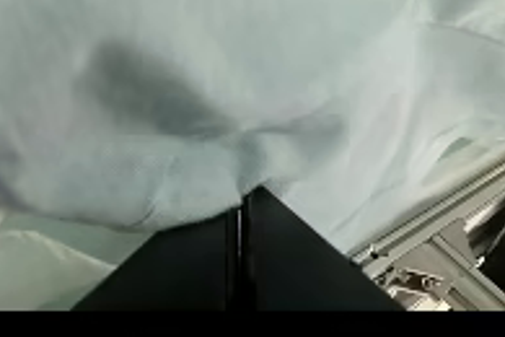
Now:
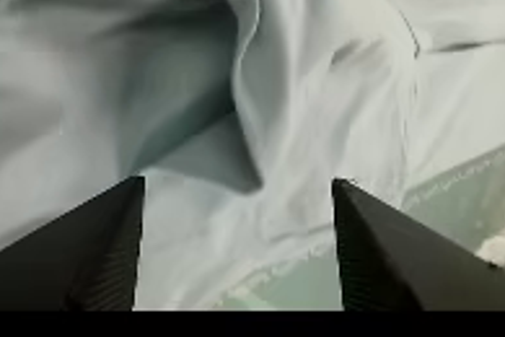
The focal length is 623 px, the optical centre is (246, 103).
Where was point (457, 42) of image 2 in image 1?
out of view
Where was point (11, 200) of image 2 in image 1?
out of view
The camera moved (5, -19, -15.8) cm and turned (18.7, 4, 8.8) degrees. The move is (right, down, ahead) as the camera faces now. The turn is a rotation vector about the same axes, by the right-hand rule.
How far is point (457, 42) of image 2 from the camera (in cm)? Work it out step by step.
Same point in image 1: out of view, so can't triangulate
Depth ≈ 41.7 cm
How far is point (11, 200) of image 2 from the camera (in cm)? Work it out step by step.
Same point in image 1: out of view, so can't triangulate
Depth ≈ 19.6 cm
